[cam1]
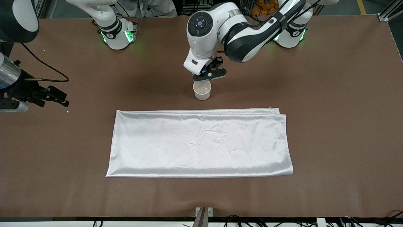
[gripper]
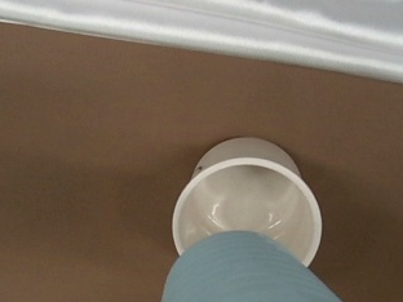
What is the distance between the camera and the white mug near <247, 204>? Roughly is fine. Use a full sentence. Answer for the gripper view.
The distance from the camera to the white mug near <247, 204> is 39 centimetres.
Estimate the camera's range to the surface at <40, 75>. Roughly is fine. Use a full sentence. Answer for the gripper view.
From the lens, the surface at <40, 75> is about 39 centimetres away.
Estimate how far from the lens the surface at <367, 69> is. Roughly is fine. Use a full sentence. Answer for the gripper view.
The surface at <367, 69> is at a depth of 36 centimetres.
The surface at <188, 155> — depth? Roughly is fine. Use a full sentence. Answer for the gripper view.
The surface at <188, 155> appears at a camera distance of 39 centimetres.
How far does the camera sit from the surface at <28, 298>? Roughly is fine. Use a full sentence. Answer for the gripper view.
The distance from the camera to the surface at <28, 298> is 44 centimetres.
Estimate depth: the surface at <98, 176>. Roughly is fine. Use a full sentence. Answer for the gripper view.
From where the picture was taken, the surface at <98, 176> is about 40 centimetres away.
